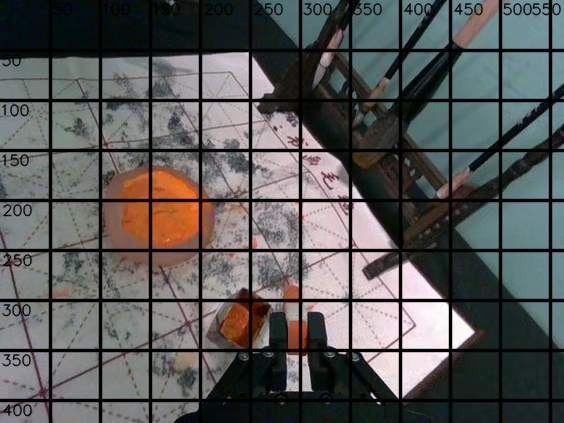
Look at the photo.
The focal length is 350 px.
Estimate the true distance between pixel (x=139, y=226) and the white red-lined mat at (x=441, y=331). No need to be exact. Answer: 304 millimetres.
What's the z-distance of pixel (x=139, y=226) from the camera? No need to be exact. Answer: 291 millimetres.
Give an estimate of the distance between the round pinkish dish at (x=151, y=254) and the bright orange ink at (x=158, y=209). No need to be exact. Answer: 44 millimetres.
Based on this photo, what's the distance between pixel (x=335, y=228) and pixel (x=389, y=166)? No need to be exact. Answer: 87 millimetres.
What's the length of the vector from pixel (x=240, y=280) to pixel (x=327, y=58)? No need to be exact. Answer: 265 millimetres.
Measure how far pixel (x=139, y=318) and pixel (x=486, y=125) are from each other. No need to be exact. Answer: 413 millimetres.
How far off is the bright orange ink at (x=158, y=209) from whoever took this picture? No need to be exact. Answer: 307 millimetres.
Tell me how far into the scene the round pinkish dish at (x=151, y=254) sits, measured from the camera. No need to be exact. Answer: 284 millimetres.
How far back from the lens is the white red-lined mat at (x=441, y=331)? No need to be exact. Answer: 344 millimetres.
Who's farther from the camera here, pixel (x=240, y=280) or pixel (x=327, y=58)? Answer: Pixel (x=327, y=58).
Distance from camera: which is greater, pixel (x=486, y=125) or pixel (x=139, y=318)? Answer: Pixel (x=486, y=125).
